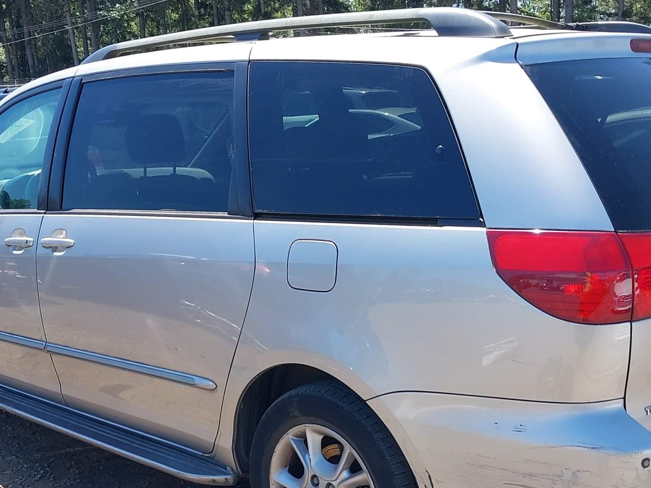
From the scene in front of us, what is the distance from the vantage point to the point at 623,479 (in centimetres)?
241

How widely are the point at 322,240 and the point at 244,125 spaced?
2.21ft

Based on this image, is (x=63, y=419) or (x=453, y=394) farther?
(x=63, y=419)

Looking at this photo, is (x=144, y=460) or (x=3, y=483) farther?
(x=3, y=483)

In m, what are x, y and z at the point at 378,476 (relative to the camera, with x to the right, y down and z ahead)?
(0.17, 0.75, 2.86)

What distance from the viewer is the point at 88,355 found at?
3877 millimetres

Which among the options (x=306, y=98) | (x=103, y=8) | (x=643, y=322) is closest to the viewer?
(x=643, y=322)

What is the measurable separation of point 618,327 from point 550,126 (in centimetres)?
62

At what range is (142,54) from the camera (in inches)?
162

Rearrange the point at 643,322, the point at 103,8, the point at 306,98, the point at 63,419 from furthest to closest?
the point at 103,8 → the point at 63,419 → the point at 306,98 → the point at 643,322

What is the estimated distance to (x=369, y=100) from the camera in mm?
3094

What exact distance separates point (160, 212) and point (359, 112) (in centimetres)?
97

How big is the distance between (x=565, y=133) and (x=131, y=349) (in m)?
1.95

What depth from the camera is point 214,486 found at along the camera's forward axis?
413 cm

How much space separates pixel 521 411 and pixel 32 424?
354 centimetres

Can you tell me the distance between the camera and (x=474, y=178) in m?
2.71

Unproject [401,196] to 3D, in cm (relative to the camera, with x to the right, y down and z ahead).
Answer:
(24, -15, 287)

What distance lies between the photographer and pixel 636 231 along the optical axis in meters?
2.51

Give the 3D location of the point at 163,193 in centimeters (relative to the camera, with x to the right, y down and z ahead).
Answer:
(-65, -20, 365)

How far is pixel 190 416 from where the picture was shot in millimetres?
3506

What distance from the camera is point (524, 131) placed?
105 inches

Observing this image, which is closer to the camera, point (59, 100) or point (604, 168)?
point (604, 168)

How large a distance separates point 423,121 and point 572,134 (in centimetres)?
49
